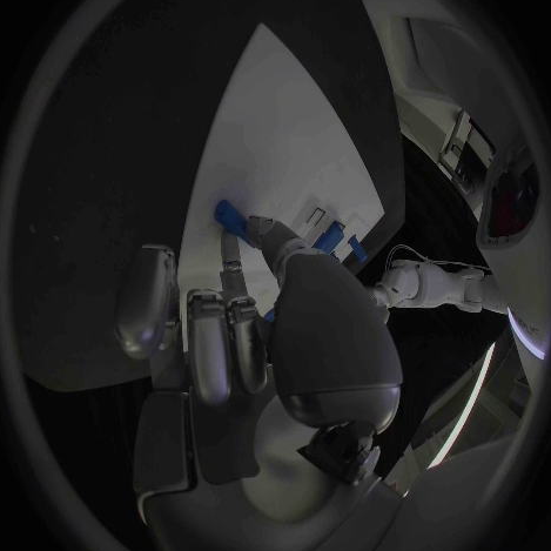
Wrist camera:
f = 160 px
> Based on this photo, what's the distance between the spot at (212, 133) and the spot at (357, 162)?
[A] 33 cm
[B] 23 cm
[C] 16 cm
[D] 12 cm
C
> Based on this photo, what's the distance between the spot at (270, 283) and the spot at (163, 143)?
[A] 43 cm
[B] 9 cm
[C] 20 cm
C
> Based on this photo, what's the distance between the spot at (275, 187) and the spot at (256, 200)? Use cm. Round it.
2 cm.
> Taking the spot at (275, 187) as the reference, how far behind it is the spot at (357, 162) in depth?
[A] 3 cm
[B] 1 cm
A
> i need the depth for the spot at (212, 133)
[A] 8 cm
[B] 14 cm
A
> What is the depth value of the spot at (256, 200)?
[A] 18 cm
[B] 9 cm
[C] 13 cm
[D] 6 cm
C
